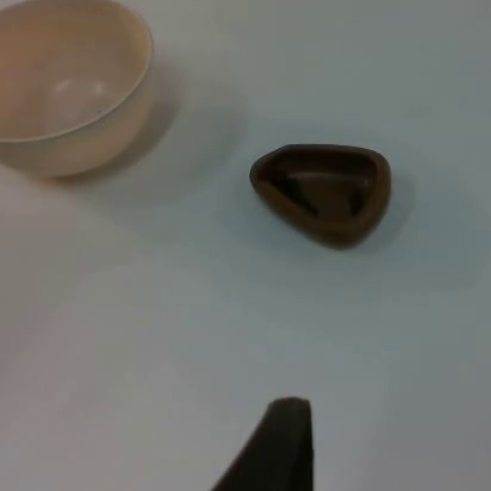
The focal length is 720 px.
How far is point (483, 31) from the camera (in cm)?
58.6
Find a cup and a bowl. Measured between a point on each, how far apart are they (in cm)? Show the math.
Cup: at (323, 191), depth ≈ 49.0 cm
Bowl: at (51, 81), depth ≈ 54.9 cm
Gap in the image plane ≈ 22.2 cm
Depth gap = 54.9 - 49.0 = 5.9 cm
Total distance = √(gap in the image plane² + depth gap²) = √(22.2² + 5.9²) = 23.0 cm
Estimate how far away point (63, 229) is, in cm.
48.5
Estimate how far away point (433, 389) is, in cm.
40.7
